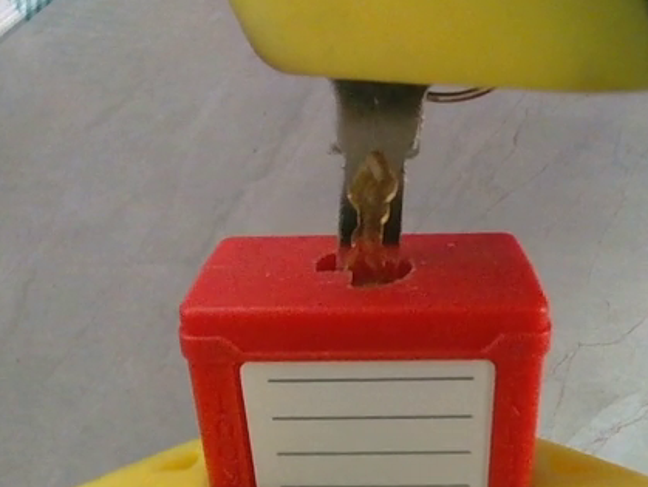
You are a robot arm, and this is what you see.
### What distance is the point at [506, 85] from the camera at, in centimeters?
4.1

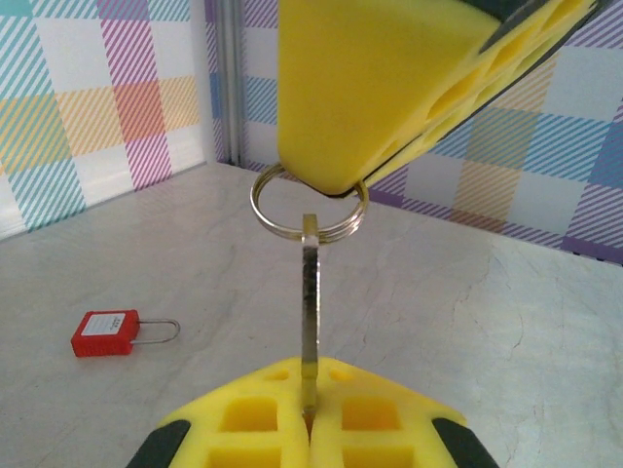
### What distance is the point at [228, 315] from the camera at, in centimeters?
38.4

